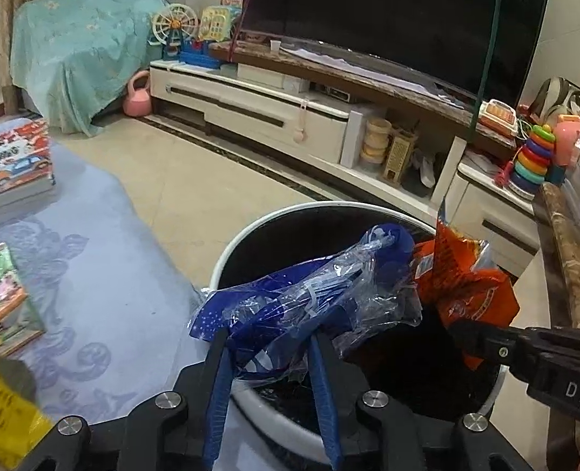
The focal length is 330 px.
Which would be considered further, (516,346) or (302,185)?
(302,185)

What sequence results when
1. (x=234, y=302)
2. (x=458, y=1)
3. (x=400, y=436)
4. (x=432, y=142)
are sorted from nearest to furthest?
(x=400, y=436) < (x=234, y=302) < (x=458, y=1) < (x=432, y=142)

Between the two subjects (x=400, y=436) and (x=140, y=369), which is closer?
(x=400, y=436)

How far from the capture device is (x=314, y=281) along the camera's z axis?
12.0cm

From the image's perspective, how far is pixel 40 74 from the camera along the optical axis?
1.349 metres

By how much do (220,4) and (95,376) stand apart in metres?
1.802

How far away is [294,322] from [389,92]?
3.611 ft

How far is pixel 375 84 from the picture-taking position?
1.057 m

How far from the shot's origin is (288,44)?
1244mm

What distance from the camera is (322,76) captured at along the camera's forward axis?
1116 mm

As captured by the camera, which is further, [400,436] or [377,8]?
[377,8]

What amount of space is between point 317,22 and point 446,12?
51.1 centimetres

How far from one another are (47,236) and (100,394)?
146 millimetres

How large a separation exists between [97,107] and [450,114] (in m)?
1.610

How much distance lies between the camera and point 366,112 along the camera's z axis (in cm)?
111.3

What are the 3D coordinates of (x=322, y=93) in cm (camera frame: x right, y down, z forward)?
(12.7, -54.3, 123.0)

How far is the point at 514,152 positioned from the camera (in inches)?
36.30

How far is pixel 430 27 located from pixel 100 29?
5.086 ft

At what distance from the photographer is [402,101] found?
3.367ft

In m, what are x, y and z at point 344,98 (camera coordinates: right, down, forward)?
(0.203, -0.500, 1.170)

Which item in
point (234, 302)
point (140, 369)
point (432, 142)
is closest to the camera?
point (234, 302)

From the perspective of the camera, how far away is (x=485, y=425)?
59 millimetres

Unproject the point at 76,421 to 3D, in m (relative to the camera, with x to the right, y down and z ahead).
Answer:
(-0.049, 0.042, 0.059)
